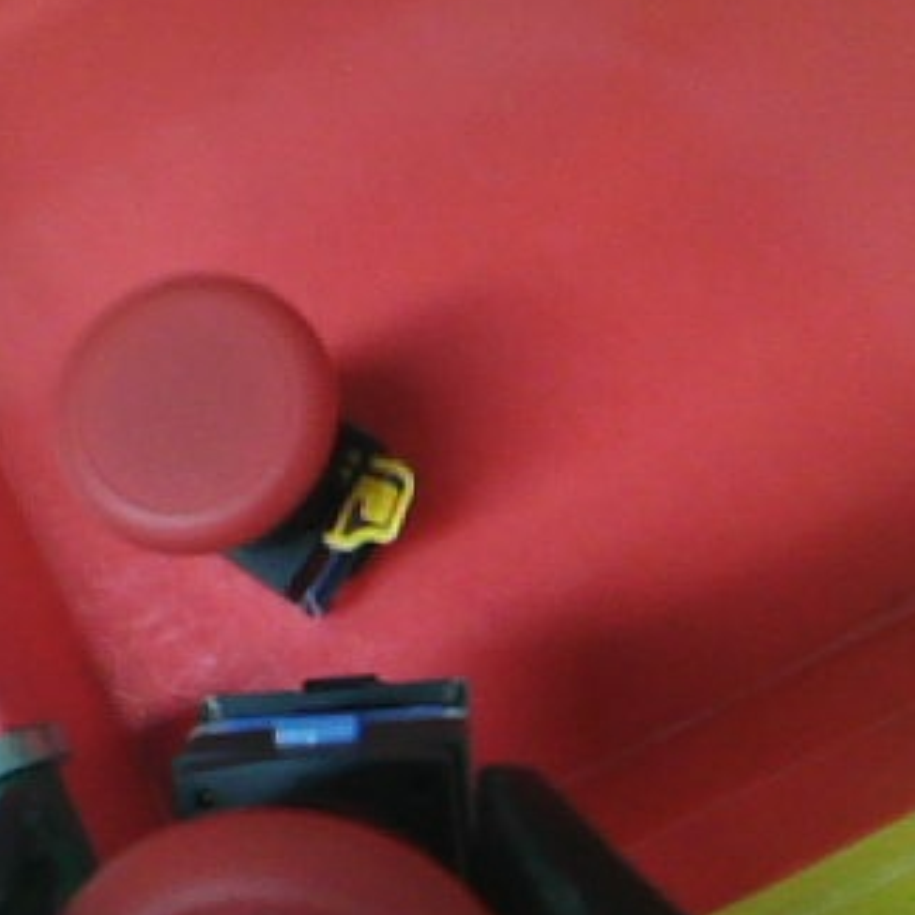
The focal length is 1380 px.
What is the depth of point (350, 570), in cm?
23.9
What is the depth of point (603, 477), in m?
0.24
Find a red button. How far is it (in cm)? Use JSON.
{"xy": [201, 384], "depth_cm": 18.5}
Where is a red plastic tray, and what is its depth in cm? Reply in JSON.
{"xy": [708, 209], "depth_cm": 25.0}
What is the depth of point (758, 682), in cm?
23.1
